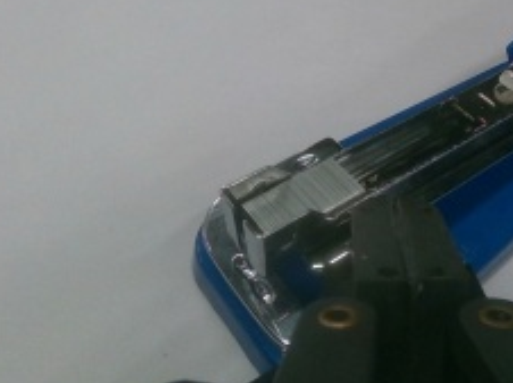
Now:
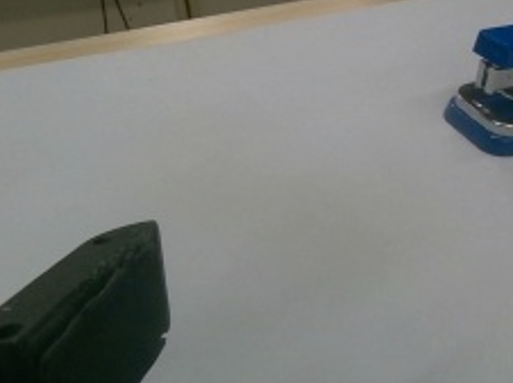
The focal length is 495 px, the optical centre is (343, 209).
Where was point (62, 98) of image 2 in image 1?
out of view
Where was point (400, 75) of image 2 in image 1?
[118, 140]
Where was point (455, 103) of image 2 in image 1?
[209, 248]
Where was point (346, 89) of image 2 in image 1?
out of view
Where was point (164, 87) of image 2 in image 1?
out of view
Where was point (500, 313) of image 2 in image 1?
out of view
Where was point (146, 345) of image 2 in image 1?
on the gripper
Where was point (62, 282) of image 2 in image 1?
on the gripper
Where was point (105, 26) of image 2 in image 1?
out of view
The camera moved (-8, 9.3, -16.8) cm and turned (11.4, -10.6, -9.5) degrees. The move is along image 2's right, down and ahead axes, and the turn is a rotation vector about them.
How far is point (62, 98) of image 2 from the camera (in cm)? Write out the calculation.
In image 1: out of view, so can't triangulate
Depth ≈ 30.9 cm
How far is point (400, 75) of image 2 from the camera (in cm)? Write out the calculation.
In image 1: (118, 140)
Lens distortion: small
Corrected for the turn = (118, 140) rotated by (-11.4, 10.6, 9.5) degrees = (228, 214)
Disparity in x = 228 - 400 = -172 px
Pixels from centre = 228 - 343 = -115 px
Depth = (focal length × move right - pixels from centre × move ahead) / disparity = (495 × (-8) - (-115) × (-16.8)) / (-172) = (-3960 - 1932) / (-172) = -5892 / (-172) = 34.3 cm
